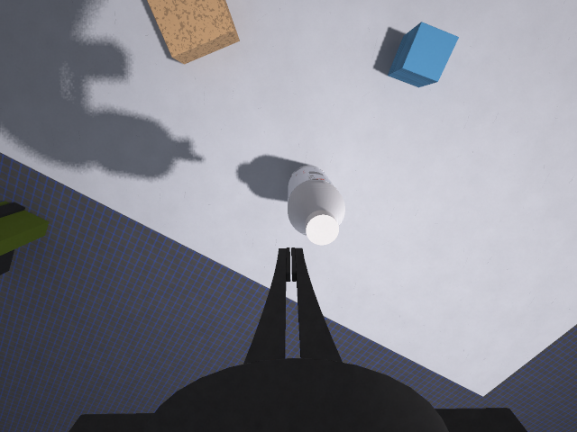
<question>How far does the box seen at (194, 27) lie from the point of view of this shot?</question>
<answer>~28.8 cm.</answer>
<question>Can you tell how far the bottle seen at (315, 202) is from the camera?</question>
<answer>~24.6 cm.</answer>
<question>In this photo, does the spot at (183, 378) lie less than 80 cm from the point the shot was taken from? Return a boolean.</question>
<answer>False</answer>
<question>Report the point-to-point distance between the bottle seen at (315, 202) and the block seen at (422, 55).</question>
<answer>~22.2 cm.</answer>
<question>The box seen at (194, 27) from the spot at (94, 119), distance?</question>
<answer>~20.3 cm.</answer>
<question>I'd like the distance from the camera to the spot at (191, 266).</question>
<answer>~133.1 cm.</answer>
<question>Depth to the block seen at (422, 55), please.</question>
<answer>~28.9 cm.</answer>
